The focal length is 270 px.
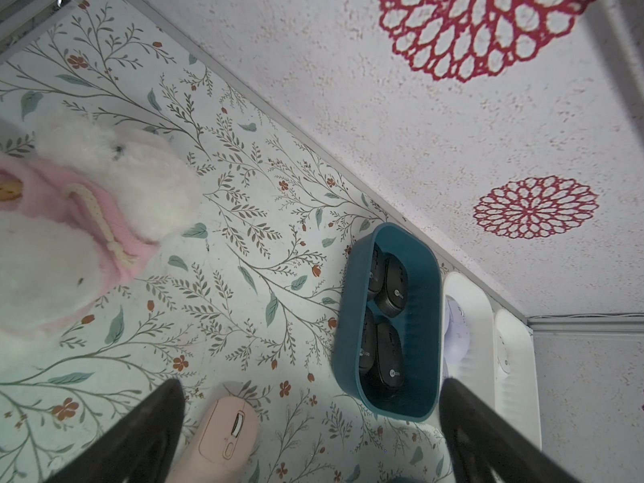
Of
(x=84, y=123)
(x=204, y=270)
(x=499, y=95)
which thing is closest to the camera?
(x=84, y=123)

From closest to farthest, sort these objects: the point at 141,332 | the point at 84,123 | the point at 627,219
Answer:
1. the point at 84,123
2. the point at 141,332
3. the point at 627,219

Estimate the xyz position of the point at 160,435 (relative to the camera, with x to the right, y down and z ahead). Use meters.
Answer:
(-0.044, 0.049, 0.072)

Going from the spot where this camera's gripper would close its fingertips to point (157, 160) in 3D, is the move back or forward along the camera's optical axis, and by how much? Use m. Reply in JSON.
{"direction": "forward", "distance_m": 0.111}

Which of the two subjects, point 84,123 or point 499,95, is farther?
point 499,95

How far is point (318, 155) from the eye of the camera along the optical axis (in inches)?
17.91

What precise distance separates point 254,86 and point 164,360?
1.250ft

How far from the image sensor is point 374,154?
1.578 ft

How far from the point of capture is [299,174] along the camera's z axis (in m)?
0.421

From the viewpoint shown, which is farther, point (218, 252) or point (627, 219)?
point (627, 219)

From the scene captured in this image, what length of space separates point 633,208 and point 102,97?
29.41 inches

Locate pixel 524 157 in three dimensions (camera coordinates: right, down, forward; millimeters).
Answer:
(303, -118, 412)

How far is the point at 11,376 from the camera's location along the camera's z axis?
208 mm

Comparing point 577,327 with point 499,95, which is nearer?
point 499,95

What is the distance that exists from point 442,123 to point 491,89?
2.75 inches

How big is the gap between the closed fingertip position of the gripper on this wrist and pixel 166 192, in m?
0.182

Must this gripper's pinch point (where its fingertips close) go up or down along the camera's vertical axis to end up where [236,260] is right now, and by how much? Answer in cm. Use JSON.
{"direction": "up", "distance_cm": 2.8}

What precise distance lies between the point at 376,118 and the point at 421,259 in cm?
23.2

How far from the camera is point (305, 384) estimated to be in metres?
0.347

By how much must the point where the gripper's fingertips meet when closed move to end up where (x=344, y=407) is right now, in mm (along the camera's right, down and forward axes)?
(32, 164, 276)

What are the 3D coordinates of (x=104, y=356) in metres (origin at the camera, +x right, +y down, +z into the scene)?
(-0.201, 0.099, 0.243)

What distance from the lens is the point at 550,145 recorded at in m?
0.384

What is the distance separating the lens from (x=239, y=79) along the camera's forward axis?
417 mm

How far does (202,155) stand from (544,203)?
1.805 feet

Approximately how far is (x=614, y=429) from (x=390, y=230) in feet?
2.392

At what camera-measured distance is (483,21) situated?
0.292 metres

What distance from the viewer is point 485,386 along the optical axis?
1.625 feet
